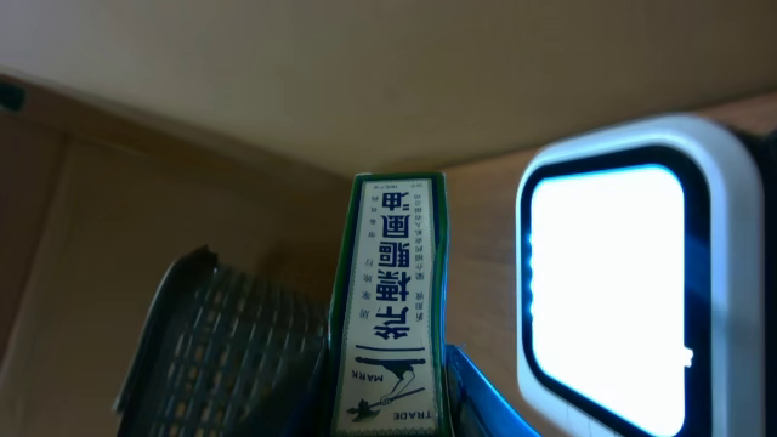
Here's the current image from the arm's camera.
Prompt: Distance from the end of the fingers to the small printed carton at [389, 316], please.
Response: Roughly 1.6 cm

